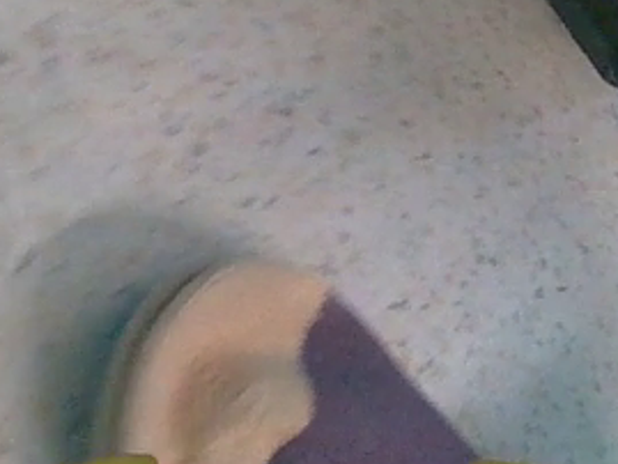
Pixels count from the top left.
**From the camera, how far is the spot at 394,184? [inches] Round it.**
9 in.

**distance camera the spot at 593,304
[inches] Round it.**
11 in.

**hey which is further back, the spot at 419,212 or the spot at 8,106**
The spot at 419,212.

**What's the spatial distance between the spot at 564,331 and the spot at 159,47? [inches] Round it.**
6 in.

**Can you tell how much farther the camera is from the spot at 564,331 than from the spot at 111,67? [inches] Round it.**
3 in.

